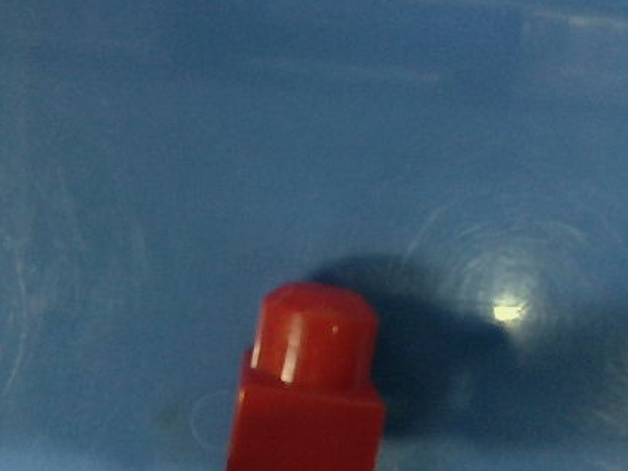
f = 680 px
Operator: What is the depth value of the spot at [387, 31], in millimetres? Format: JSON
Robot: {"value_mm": 164}
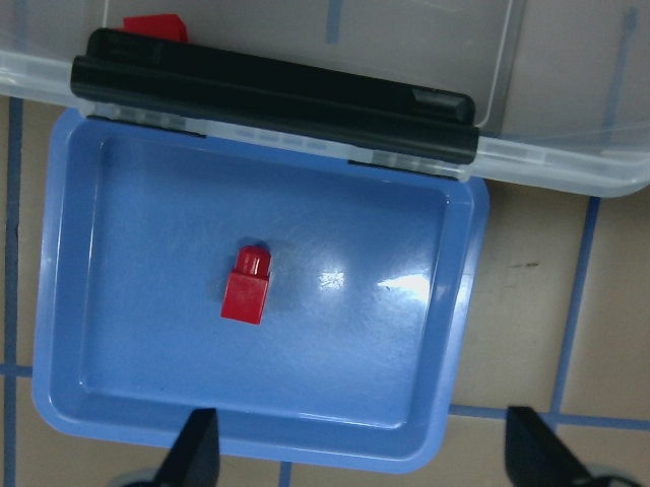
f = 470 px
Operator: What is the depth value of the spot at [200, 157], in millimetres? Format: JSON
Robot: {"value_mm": 376}
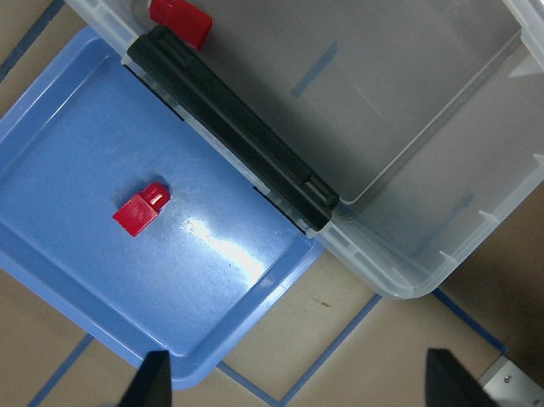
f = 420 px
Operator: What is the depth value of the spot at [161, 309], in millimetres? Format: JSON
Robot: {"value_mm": 481}
